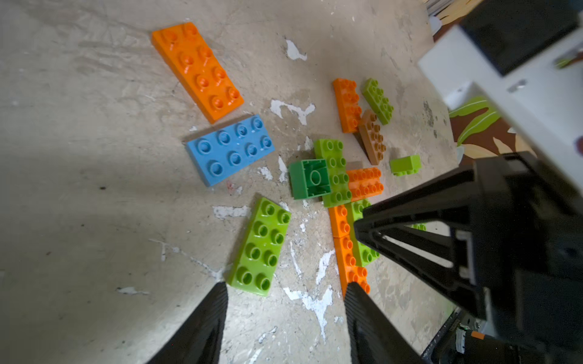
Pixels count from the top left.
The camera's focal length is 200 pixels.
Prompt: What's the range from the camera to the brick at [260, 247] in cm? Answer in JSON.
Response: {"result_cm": 15.5}

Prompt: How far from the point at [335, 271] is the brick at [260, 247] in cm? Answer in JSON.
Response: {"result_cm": 10.0}

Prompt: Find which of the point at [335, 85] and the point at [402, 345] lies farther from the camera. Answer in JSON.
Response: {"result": "point at [335, 85]"}

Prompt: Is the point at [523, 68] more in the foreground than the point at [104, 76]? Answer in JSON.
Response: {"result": true}

